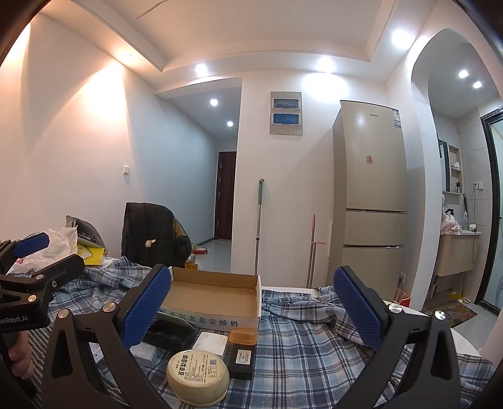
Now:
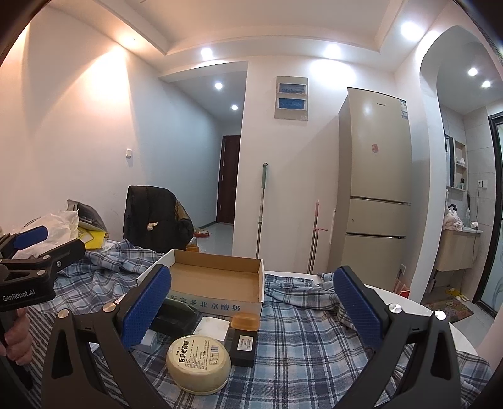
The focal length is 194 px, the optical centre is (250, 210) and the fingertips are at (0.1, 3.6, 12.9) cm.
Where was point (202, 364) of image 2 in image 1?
[201, 377]
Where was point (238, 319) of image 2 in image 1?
[236, 334]
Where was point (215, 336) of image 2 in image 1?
[214, 351]
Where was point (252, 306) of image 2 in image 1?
[250, 321]
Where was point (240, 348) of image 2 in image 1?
[239, 362]
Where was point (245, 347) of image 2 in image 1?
[243, 360]
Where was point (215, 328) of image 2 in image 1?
[214, 343]
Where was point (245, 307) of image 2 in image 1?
[243, 322]
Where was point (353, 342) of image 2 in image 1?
[351, 353]
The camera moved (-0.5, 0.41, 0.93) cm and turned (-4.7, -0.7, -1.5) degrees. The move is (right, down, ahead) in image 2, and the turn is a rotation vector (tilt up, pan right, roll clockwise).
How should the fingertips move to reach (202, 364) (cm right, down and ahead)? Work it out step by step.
Same point in image 1: (201, 377)
Lens distortion: too large to triangulate
Depth by eye ≈ 14.6 cm
Right of the camera ≈ -4.9 cm
Down from the camera ≈ 15.7 cm
Offset = (right, down, depth) − fingertips = (-4.9, 15.7, 14.6) − (0.1, 3.6, 12.9) = (-5.0, 12.1, 1.7) cm
Between the fingers? no
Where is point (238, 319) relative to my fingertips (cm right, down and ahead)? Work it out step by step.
Same point in image 1: (236, 334)
Lens distortion: too large to triangulate
Depth by eye ≈ 24.8 cm
Right of the camera ≈ -1.8 cm
Down from the camera ≈ 15.8 cm
Offset = (right, down, depth) − fingertips = (-1.8, 15.8, 24.8) − (0.1, 3.6, 12.9) = (-1.9, 12.2, 11.9) cm
Between the fingers? no
